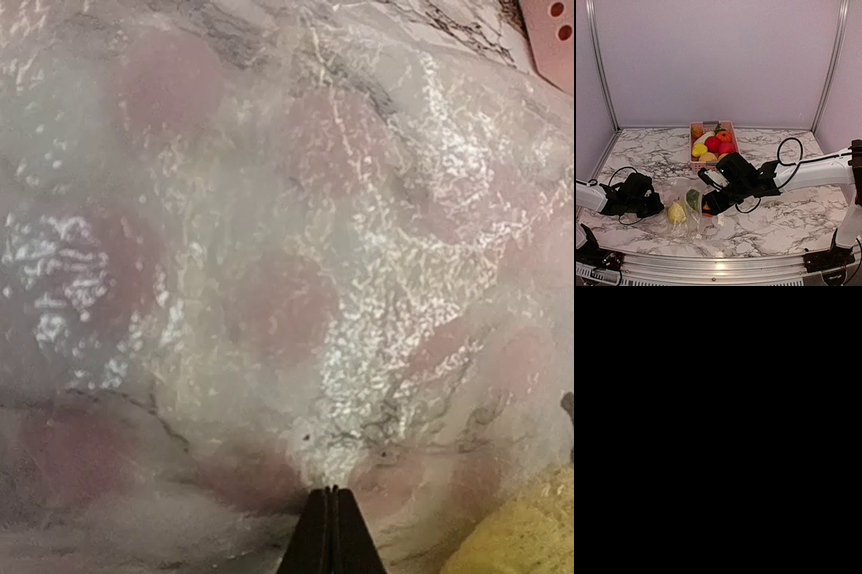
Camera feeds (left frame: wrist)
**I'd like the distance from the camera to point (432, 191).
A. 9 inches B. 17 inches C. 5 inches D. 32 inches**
C

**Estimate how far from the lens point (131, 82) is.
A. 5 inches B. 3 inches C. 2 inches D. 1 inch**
B

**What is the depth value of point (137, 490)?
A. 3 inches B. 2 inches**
A

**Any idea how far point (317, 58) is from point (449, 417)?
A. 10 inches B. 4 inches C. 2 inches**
B

